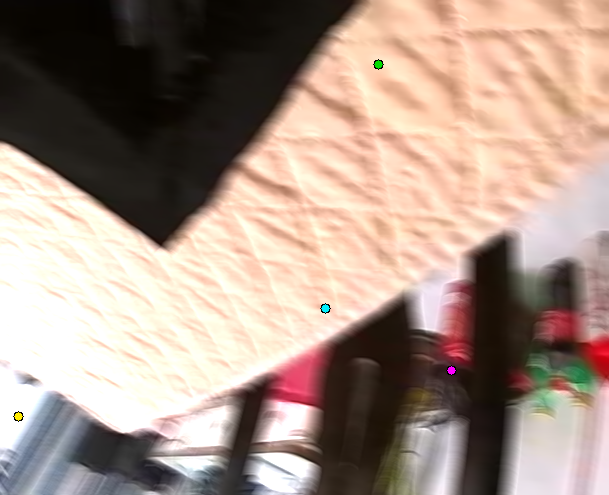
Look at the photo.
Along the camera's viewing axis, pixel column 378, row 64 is 125 millimetres out.
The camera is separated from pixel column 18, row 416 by 3737 millimetres.
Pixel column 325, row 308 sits 220 millimetres from the camera.
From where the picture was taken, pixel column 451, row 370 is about 1440 millimetres away.
